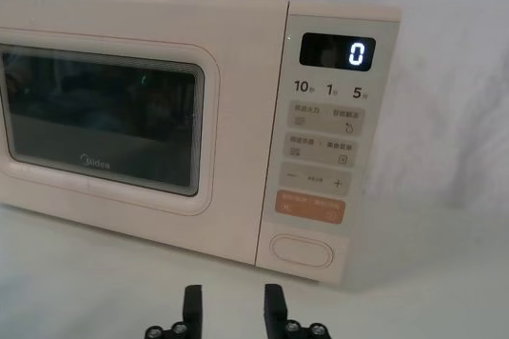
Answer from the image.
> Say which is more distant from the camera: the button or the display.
the button
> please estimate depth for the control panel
30.2 centimetres
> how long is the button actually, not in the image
5.6 centimetres
